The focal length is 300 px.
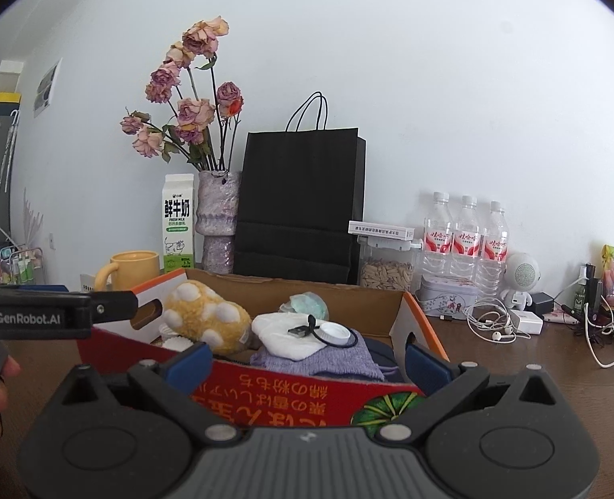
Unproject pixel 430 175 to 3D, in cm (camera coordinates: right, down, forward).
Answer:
(26.4, -16.4, 58.8)

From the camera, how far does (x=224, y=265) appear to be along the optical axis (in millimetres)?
670

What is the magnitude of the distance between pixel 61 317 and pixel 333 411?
174 mm

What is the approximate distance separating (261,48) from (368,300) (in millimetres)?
716

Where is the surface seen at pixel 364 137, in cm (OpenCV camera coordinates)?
(12.7, -25.1, 62.6)

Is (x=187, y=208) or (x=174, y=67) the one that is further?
(x=187, y=208)

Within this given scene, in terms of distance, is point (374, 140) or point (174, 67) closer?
point (174, 67)

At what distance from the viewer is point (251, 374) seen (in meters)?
0.178

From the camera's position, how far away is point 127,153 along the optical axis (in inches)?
35.27

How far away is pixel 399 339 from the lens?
34.6cm

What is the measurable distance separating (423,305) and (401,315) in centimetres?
15.1

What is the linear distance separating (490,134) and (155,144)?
28.98 inches

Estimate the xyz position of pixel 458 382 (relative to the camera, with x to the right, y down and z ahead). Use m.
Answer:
(0.043, 0.037, 0.071)

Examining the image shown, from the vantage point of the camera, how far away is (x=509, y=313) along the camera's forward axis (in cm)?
44.8

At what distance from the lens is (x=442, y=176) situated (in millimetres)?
579

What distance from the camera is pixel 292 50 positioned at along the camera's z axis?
2.124 feet

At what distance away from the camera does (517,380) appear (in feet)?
0.212

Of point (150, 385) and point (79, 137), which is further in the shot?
point (79, 137)

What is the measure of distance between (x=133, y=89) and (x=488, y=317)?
1.304 m

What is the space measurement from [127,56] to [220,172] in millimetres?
897

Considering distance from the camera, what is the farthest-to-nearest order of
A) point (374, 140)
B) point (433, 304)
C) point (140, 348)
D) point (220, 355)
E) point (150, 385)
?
point (374, 140)
point (433, 304)
point (220, 355)
point (140, 348)
point (150, 385)

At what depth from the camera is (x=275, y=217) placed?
60.2cm

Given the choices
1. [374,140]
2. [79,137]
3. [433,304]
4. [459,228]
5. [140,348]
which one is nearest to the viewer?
[140,348]
